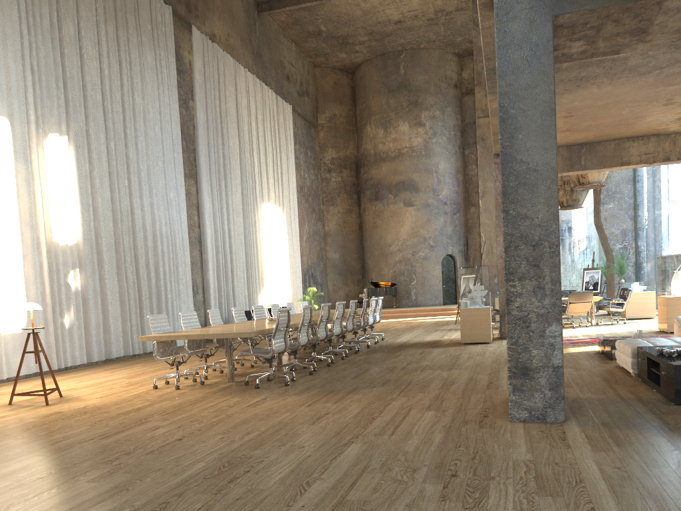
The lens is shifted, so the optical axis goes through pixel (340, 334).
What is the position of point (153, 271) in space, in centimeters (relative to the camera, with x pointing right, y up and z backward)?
(-443, 150, -1382)

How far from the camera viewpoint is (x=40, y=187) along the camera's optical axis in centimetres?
1043

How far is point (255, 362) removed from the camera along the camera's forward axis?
34.3 feet

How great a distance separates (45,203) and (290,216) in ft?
41.8

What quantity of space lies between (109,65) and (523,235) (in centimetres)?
1116

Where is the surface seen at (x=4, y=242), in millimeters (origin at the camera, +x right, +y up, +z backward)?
(-5588, 1529, -9716)

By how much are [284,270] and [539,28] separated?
57.7 ft

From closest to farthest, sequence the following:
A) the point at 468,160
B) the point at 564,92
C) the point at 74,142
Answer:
the point at 564,92
the point at 74,142
the point at 468,160

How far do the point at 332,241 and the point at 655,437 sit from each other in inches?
944

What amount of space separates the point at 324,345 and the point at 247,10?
13.3 meters

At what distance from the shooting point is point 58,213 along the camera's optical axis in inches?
431

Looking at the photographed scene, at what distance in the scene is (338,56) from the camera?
2584 centimetres

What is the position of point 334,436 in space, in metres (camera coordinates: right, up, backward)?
(-0.05, -0.84, -4.82)

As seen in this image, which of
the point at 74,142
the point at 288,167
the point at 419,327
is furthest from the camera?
the point at 288,167

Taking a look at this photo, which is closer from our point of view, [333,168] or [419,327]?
[419,327]

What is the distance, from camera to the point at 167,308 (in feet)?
46.9

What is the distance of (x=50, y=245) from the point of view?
34.9 ft

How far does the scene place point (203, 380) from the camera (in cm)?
864

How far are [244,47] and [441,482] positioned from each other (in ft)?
63.9

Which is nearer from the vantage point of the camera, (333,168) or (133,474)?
(133,474)

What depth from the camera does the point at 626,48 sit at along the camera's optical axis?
5.37 metres

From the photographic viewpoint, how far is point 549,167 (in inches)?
186

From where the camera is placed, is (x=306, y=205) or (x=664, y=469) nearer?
(x=664, y=469)
